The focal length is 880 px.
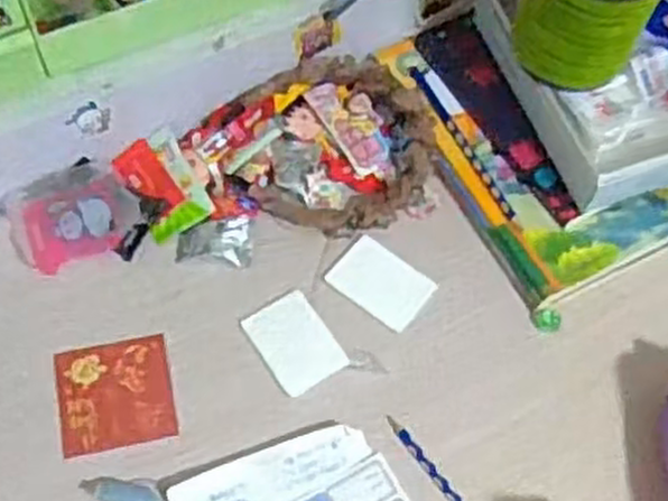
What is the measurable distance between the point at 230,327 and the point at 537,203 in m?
0.253

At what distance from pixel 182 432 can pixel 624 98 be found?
1.325ft

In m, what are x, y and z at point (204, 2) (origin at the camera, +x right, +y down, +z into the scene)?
(-0.089, -0.169, 0.616)

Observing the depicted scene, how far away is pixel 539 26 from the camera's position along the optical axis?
63.4 centimetres

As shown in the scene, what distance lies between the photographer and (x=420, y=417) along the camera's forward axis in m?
0.622

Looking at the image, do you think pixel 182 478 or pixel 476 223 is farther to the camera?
pixel 476 223

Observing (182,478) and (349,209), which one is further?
(349,209)

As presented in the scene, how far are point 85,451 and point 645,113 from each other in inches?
18.20

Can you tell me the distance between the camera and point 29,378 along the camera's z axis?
627 millimetres

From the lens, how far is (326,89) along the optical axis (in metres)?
0.717

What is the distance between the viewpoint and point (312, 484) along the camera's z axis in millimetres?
598

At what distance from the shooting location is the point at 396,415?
0.622 meters

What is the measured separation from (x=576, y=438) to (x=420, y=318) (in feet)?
0.457

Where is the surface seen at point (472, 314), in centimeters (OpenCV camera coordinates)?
(10.3, 4.8, 65.9)

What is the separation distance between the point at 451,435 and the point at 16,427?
30.6cm

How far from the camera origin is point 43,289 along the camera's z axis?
659mm

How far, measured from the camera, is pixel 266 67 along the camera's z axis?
0.696 meters

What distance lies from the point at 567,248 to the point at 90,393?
1.207 feet

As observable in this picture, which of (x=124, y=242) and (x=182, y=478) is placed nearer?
(x=182, y=478)

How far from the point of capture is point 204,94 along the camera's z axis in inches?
27.29

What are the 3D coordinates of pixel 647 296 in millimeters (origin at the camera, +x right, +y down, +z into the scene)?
(237, 36, 675)
